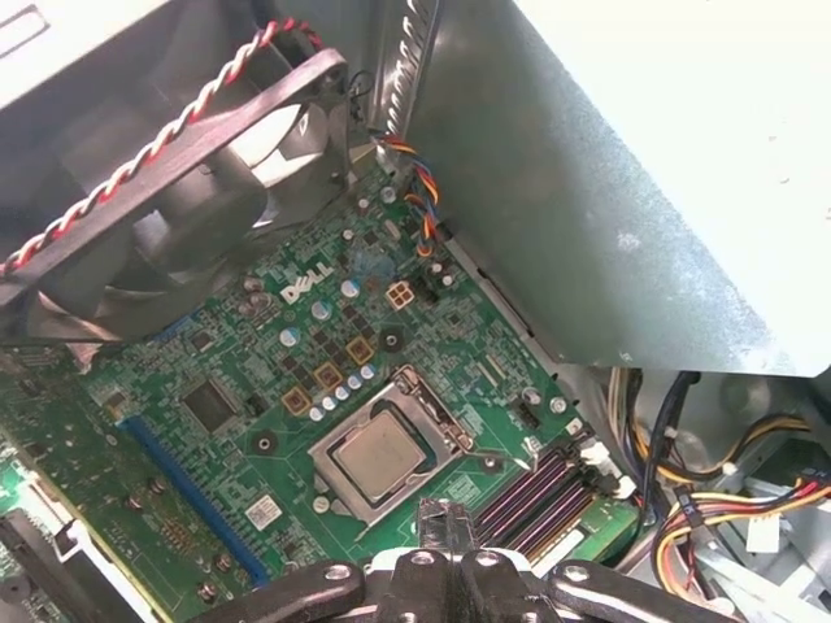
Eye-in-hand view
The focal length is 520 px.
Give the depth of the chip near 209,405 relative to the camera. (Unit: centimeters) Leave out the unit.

23.3

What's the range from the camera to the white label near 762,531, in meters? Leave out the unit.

0.223

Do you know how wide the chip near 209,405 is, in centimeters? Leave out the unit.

1.6

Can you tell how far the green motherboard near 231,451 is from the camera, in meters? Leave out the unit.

0.234

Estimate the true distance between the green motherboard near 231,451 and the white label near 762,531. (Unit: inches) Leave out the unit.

9.4

